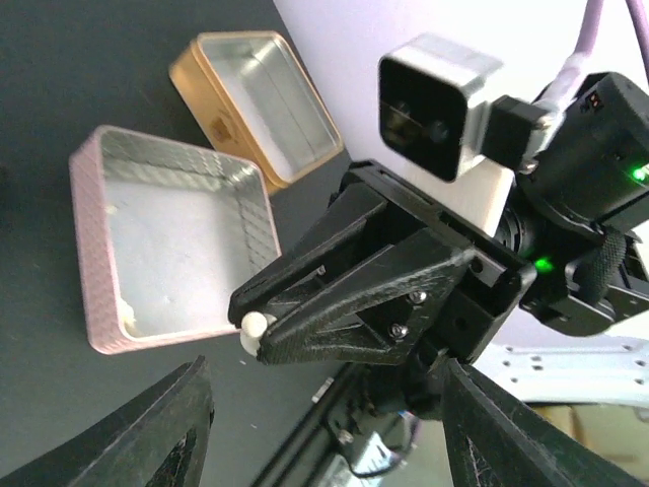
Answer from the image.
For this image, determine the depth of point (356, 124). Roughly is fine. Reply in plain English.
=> The picture puts point (356, 124) at a depth of 74 centimetres.
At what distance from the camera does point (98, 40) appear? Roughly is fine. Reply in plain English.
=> Seen from the camera, point (98, 40) lies at a depth of 39 centimetres.
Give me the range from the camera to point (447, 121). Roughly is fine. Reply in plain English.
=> From where the picture was taken, point (447, 121) is about 14 centimetres away.
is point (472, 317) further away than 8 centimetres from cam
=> Yes.
